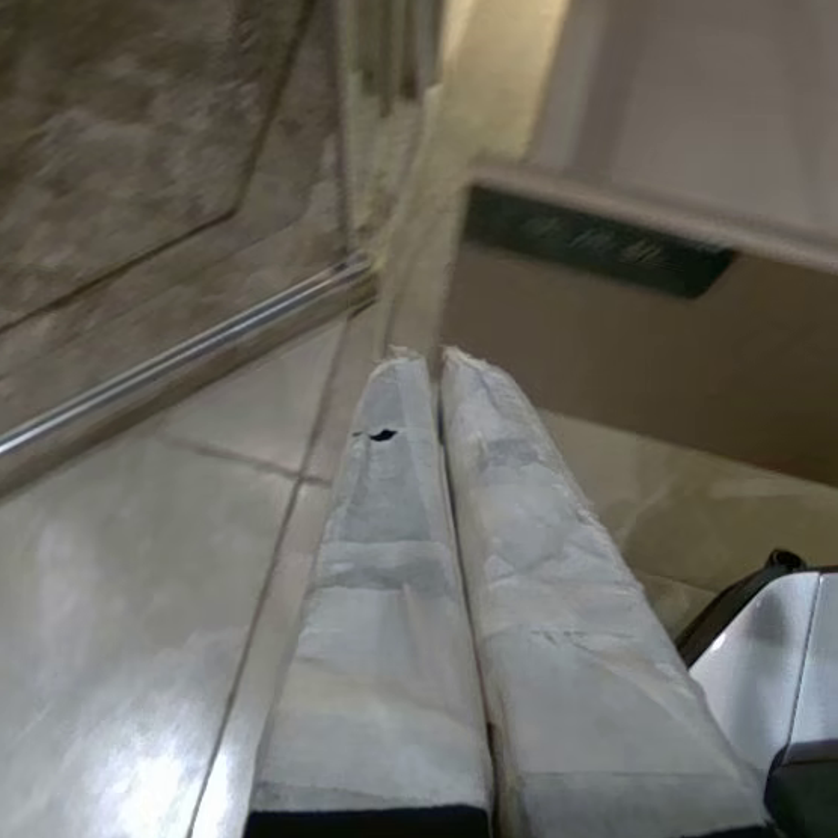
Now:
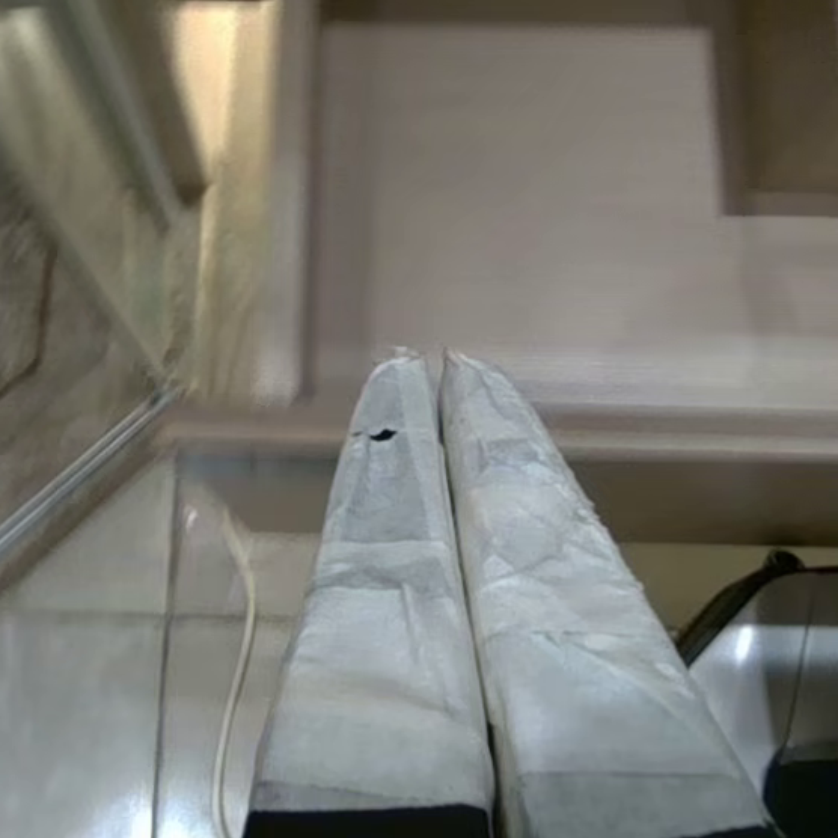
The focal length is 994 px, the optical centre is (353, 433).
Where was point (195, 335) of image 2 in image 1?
[391, 217]
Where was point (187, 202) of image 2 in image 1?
[412, 95]
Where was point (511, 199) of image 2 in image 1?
[759, 121]
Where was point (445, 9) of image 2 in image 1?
out of view
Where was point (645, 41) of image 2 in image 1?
out of view
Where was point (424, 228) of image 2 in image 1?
[668, 129]
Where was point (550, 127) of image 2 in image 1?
[813, 62]
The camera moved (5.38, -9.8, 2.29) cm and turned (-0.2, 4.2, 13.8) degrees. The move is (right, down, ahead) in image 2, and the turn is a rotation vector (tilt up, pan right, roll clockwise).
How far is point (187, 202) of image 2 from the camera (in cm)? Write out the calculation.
In image 1: (412, 95)
Lens distortion: small
Without the rotation = (412, 95) rotated by (0.2, -4.2, -13.8) degrees = (257, 95)
Parallax in y = 95 − 202 = -107 px
Pixels from centre = 95 − 433 = -338 px
Depth = (focal length × move down − pixels from centre × move ahead) ÷ parallax = (994 × (-9.8) − (-338) × 2.29) ÷ (-107) = (-9741.2 − (-774.02)) ÷ (-107) = -8967.18 ÷ (-107) = 83.8 cm
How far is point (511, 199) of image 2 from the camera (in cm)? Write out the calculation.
In image 1: (759, 121)
Lens distortion: small
Without the rotation = (759, 121) rotated by (0.2, -4.2, -13.8) degrees = (594, 47)
Parallax in y = 47 − 199 = -152 px
Pixels from centre = 47 − 433 = -386 px
Depth = (focal length × move down − pixels from centre × move ahead) ÷ parallax = (994 × (-9.8) − (-386) × 2.29) ÷ (-152) = (-9741.2 − (-883.94)) ÷ (-152) = -8857.26 ÷ (-152) = 58.3 cm
